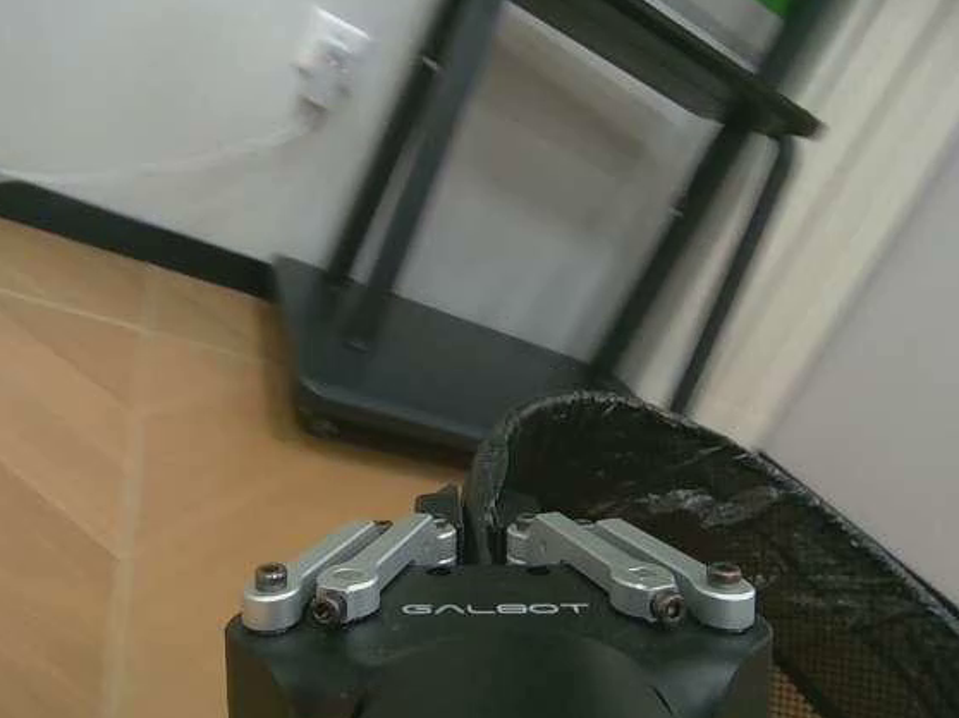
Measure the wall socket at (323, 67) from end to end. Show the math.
True size ≈ 12.5 cm
Edges: (309, 102), (343, 22)
Size in the image = √((343 - 309)² + (102 - 22)²) = 87 px
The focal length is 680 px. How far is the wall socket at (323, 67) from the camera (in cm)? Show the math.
Distance from the camera = focal length × true size / size in the image = 680 × 12.5 / 87 = 97.7 cm
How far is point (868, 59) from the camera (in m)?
1.10
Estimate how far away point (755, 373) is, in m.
1.34
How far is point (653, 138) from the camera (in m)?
1.21
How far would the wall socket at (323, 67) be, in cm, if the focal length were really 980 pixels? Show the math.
Distance from the camera = focal length × true size / size in the image = 980 × 12.5 / 87 = 140.8 cm
